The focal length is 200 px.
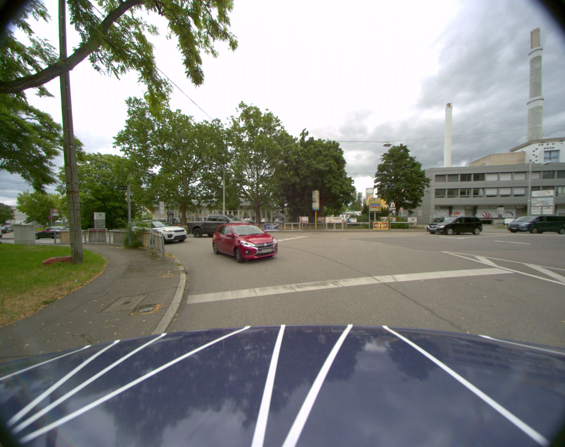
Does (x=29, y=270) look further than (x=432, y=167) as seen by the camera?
No

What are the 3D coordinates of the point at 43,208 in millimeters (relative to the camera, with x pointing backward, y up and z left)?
(-34618, 2967, 41841)

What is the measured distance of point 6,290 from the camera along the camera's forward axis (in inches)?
179

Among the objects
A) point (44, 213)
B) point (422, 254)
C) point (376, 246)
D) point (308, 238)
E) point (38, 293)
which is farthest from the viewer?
point (44, 213)

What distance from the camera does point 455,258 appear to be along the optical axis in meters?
7.77

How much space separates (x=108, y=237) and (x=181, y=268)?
8493mm

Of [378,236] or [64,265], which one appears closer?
[64,265]

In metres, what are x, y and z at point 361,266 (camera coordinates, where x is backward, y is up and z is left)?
(-6.76, -1.39, -2.67)

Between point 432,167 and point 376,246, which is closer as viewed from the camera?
point 376,246

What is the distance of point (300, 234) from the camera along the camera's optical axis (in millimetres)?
20679

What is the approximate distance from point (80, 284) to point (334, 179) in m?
29.2

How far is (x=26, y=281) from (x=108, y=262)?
283cm

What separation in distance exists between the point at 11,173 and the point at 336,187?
25.6m

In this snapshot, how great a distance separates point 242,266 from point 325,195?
2309cm

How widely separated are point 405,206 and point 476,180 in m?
31.8

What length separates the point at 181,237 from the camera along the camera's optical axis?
13567 mm

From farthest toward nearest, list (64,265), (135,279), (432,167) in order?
(432,167) > (64,265) > (135,279)

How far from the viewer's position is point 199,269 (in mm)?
7393

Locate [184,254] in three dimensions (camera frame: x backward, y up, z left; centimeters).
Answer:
(-1029, -150, 512)

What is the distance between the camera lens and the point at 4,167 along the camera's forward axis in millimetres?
9221

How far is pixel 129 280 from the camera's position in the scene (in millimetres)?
5820

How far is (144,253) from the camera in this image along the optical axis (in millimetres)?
9994

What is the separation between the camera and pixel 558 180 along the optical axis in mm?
40362
